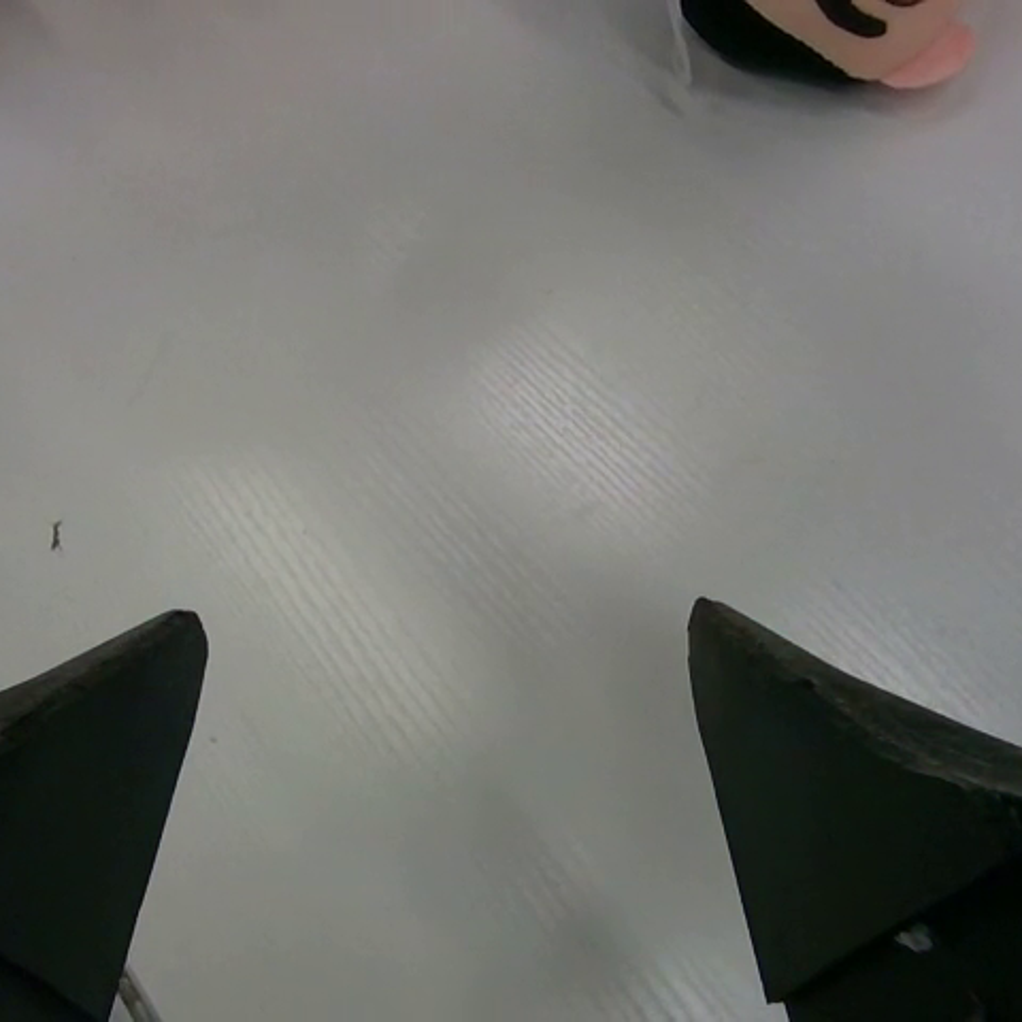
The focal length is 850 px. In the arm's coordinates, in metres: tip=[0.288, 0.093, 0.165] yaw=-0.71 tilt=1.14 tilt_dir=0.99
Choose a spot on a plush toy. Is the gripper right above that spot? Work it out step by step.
Plush toy: at (901, 43)
Spot straight below the gripper: (571, 673)
Error right in the image ~ 0.116 m
Error up in the image ~ 0.184 m
Image right, in the arm's axes = (cos(yaw), sin(yaw)) = (cos(-0.71), sin(-0.71)) = (0.758, -0.652)
Image up, in the arm's axes = (-sin(yaw), cos(yaw)) = (0.652, 0.758)
Move = error right * image right + error up * image up = 0.116 * (0.758, -0.652) + 0.184 * (0.652, 0.758) = (0.208, 0.064) m
New position = tip + move = (0.288, 0.093) + (0.208, 0.064) = (0.496, 0.157) m
Distance to move = sqrt(0.208**2 + 0.064**2) = 0.218 m
Lined up (within 0.02 m)? 0.218 >= 0.02, so no
